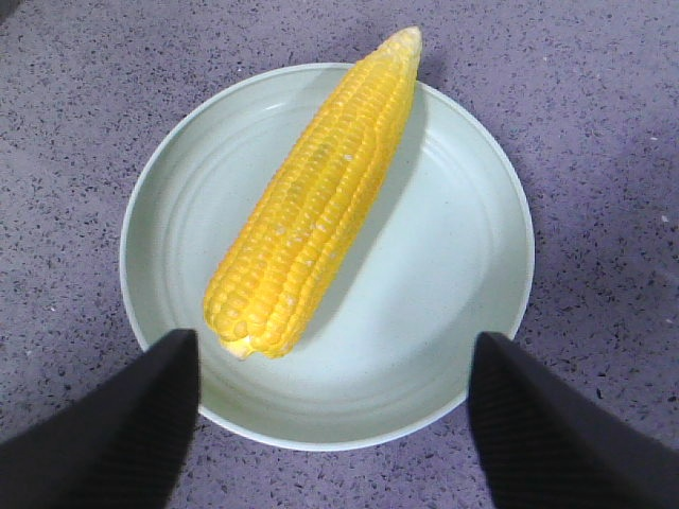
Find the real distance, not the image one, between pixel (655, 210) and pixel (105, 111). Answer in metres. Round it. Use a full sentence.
The distance of pixel (655, 210) from pixel (105, 111) is about 0.31 metres.
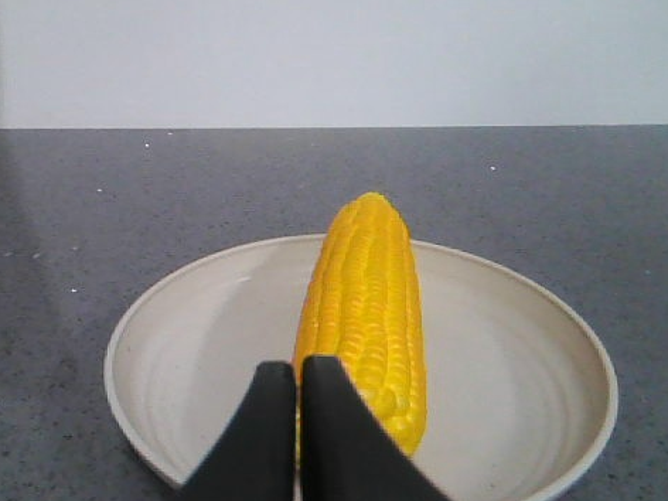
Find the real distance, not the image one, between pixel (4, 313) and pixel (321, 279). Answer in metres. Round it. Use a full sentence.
The distance of pixel (4, 313) from pixel (321, 279) is about 0.17 metres.
